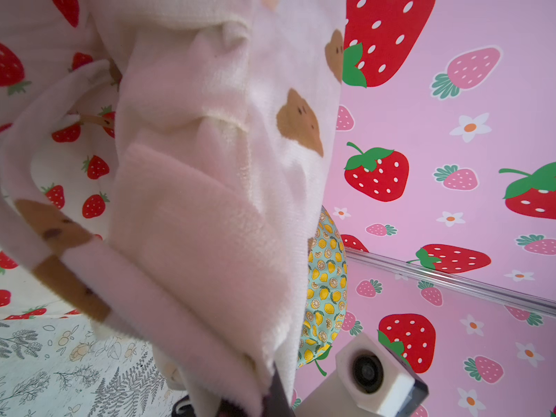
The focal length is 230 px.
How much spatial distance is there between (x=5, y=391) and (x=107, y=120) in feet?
0.745

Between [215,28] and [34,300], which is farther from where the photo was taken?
[34,300]

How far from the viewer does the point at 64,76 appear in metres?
0.120

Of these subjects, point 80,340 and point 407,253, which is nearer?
point 80,340

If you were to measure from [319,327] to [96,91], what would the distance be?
0.487m

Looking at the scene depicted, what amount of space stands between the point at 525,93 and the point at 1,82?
67.0 cm

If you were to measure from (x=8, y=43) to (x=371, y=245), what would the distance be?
3.222 feet

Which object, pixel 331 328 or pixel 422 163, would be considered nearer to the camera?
pixel 331 328

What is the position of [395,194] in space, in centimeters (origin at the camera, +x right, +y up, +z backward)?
(33.7, 3.5, -71.6)

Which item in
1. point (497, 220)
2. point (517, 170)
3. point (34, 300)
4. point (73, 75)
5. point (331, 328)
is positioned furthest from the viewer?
point (497, 220)

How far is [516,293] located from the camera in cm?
82.4

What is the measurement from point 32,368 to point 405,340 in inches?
36.40

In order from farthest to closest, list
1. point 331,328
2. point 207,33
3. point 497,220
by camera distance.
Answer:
point 497,220 > point 331,328 > point 207,33

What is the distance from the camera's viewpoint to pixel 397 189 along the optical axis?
703 millimetres

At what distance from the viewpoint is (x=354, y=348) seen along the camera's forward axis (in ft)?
0.484

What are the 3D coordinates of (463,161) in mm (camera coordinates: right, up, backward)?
(419, 99, -578)

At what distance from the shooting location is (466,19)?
411mm

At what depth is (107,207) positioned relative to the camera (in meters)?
0.173

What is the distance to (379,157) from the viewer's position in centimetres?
64.7

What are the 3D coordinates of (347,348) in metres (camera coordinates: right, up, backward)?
(0.043, -0.084, -0.151)

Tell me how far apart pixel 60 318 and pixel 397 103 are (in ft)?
2.124

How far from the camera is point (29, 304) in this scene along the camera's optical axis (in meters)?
0.147

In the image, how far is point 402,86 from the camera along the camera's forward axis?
1.676 feet
